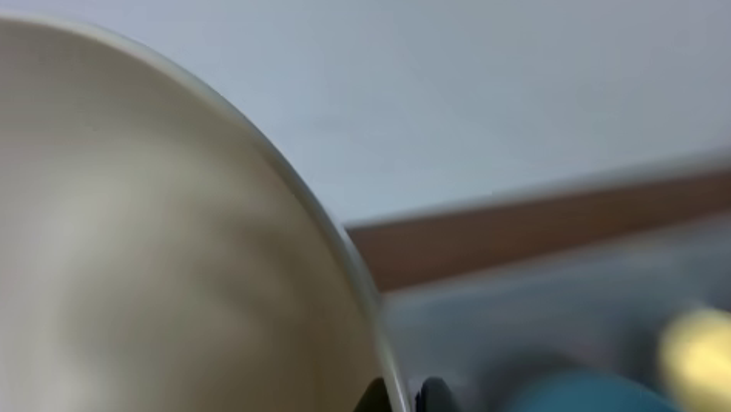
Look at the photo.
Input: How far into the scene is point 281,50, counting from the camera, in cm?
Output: 36.6 centimeters.
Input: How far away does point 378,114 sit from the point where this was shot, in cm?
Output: 43.5 centimeters.
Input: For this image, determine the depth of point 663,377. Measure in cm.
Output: 38.6 centimeters.
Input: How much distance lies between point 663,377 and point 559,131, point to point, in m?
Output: 0.261 meters.
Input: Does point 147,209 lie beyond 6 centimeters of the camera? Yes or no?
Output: Yes.
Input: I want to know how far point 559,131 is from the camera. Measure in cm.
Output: 52.5 centimeters.
